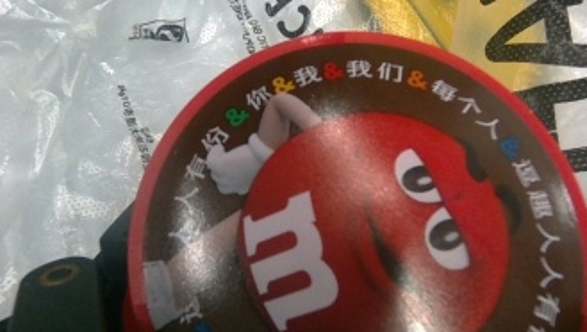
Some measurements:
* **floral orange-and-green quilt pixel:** Floral orange-and-green quilt not visible
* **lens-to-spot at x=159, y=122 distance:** 14.1 cm
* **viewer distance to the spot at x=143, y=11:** 15.0 cm
